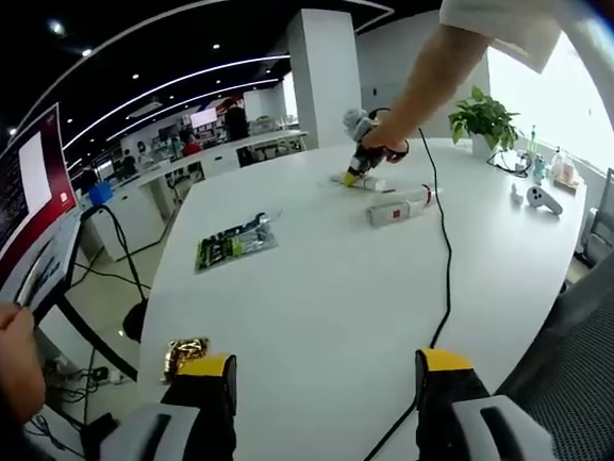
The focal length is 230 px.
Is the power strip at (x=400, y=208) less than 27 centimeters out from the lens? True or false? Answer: False
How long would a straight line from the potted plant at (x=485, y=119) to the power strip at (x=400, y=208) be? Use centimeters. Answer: I'd say 86.5 centimeters.
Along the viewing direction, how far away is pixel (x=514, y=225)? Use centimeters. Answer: The depth is 32.9 centimeters.
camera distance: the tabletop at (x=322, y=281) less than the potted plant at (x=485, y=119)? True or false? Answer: True
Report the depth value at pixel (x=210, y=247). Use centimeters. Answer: It's 42.1 centimeters away.
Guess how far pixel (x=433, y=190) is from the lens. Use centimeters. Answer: 44.6 centimeters, roughly.
